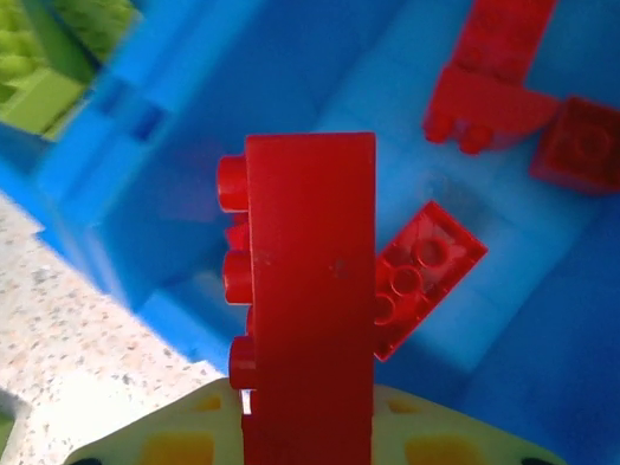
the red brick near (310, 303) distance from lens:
73 mm
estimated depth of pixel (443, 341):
212 mm
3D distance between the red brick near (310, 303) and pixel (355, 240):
12 mm
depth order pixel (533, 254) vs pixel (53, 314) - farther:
pixel (53, 314)
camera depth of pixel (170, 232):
158 mm
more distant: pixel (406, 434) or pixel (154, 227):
pixel (154, 227)
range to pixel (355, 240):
71 mm
